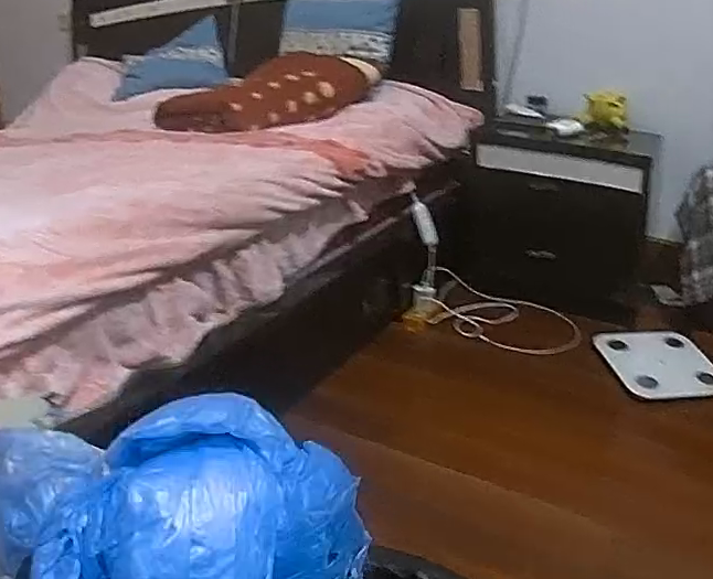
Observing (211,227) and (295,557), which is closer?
(295,557)

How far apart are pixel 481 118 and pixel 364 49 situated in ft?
1.325

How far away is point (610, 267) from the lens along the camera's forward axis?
1.710m

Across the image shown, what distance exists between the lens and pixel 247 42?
234.2 cm

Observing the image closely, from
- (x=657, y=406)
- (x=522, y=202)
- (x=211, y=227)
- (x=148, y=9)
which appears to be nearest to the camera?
(x=211, y=227)

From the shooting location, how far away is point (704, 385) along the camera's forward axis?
1.453 meters

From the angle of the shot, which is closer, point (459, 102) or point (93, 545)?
point (93, 545)

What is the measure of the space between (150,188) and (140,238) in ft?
0.517

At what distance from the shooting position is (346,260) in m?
1.496

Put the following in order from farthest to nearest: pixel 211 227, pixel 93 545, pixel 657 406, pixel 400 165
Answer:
pixel 400 165 > pixel 657 406 > pixel 211 227 > pixel 93 545

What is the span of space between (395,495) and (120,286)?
23.07 inches

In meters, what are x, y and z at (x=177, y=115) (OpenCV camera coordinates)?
(-0.456, -0.475, 1.735)

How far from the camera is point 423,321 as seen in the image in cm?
175.9

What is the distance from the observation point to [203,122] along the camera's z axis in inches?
65.27

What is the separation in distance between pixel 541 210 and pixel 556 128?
0.768 ft

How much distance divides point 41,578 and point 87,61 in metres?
2.890

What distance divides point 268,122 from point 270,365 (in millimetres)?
645

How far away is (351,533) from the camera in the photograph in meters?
0.111

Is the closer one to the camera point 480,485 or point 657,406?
point 480,485

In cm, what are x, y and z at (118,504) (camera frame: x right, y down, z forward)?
(-3.7, 3.4, 9.8)

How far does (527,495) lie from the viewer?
114.4 centimetres

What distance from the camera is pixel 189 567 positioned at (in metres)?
0.093

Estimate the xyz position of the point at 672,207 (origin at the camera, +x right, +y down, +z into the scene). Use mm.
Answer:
(970, -272, 1896)
